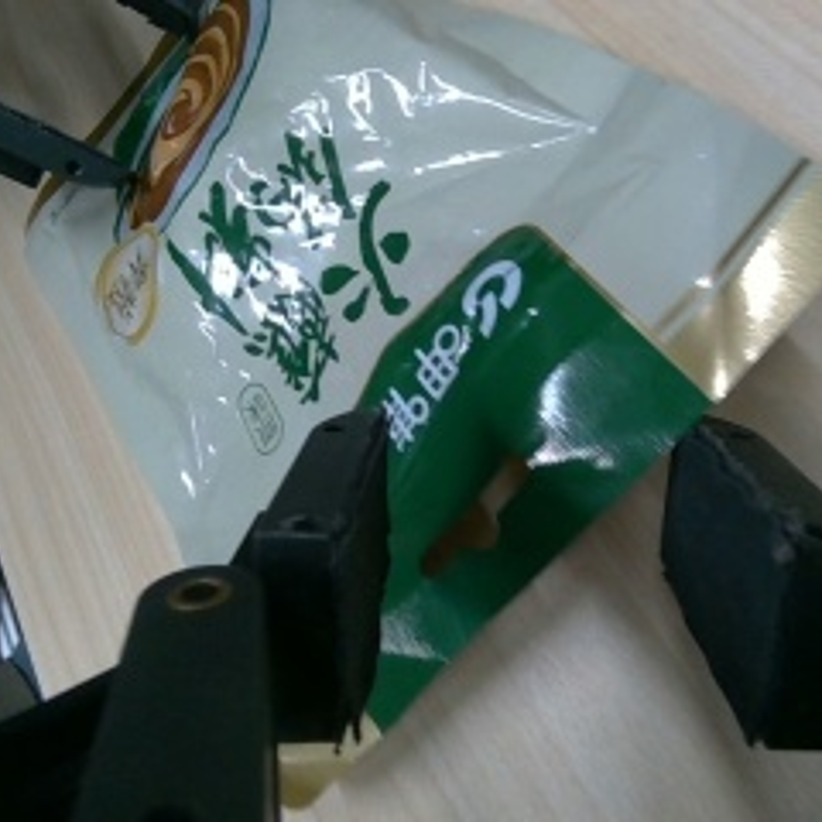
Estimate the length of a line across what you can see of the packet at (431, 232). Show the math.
Real size ≈ 13.1 cm
Edge pixels: (162, 501), (608, 56)
Size in pixels = √((608 − 162)² + (501 − 56)²) = 630 px
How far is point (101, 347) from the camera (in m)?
0.186
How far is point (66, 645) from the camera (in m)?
0.176
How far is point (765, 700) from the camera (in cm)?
7.2
